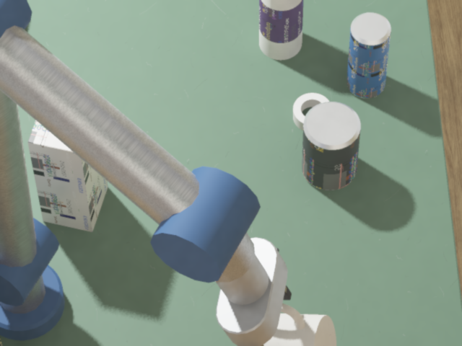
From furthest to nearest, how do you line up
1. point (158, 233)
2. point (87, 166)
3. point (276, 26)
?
point (276, 26) → point (87, 166) → point (158, 233)

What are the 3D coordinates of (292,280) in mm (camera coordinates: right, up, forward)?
(80, -139, 2416)

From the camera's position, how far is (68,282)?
7.932ft

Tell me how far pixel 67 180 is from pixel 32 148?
0.07 m

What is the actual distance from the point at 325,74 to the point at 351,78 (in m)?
0.06

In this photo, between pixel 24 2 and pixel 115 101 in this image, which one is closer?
pixel 24 2

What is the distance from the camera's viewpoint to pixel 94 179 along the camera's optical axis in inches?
94.58

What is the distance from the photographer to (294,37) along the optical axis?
2.56 metres

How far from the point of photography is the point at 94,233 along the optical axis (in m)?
2.46

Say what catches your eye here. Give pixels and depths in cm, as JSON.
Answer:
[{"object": "can", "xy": [368, 55], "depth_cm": 246.9}]

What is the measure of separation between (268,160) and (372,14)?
0.24m

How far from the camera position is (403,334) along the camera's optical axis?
2374mm

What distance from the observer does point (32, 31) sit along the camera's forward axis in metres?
2.63

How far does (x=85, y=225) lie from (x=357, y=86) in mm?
418

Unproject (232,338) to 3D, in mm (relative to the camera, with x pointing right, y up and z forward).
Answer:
(2, -176, 1990)

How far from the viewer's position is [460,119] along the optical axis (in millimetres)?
3342

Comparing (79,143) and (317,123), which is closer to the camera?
(79,143)

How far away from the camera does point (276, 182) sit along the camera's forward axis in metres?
2.49
